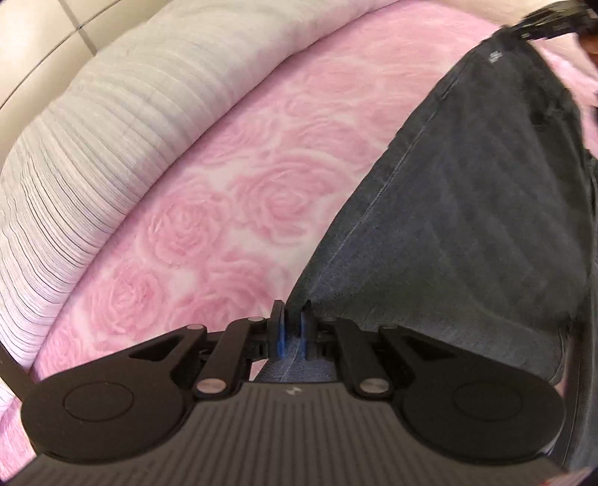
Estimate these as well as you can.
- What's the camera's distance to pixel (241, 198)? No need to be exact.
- 29 cm.
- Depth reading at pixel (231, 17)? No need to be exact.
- 27 cm.
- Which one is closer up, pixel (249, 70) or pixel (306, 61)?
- Pixel (249, 70).
